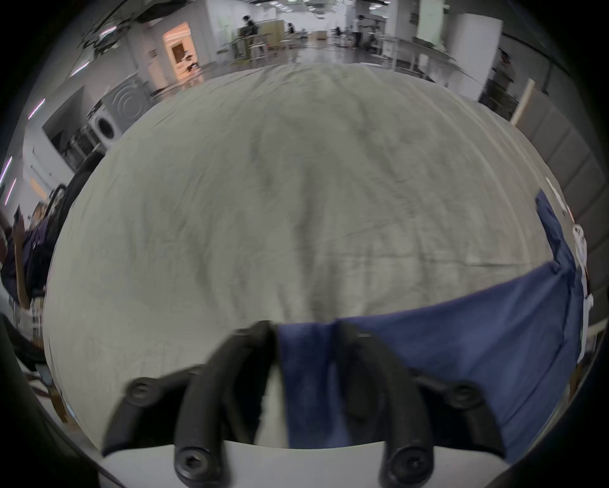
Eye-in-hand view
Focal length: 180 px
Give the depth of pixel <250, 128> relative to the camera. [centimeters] 20.5
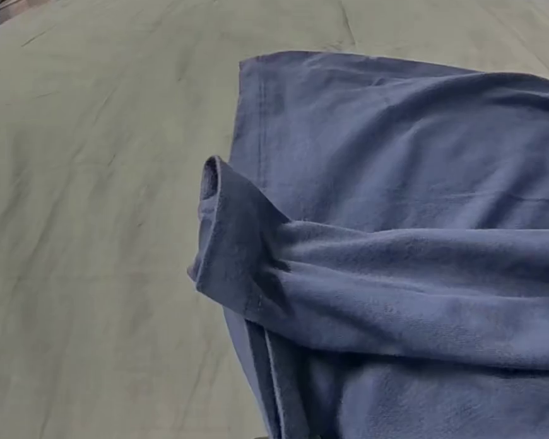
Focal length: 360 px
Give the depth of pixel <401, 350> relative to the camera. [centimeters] 11.7
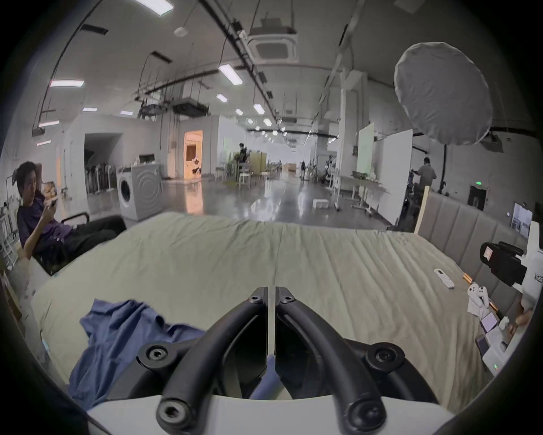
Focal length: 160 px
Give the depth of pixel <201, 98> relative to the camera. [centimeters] 531.3
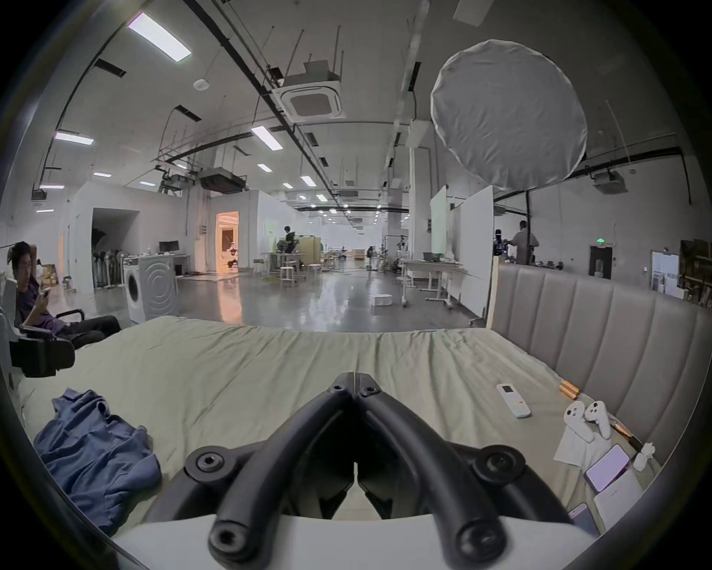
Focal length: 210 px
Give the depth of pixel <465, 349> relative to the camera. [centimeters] 76.4
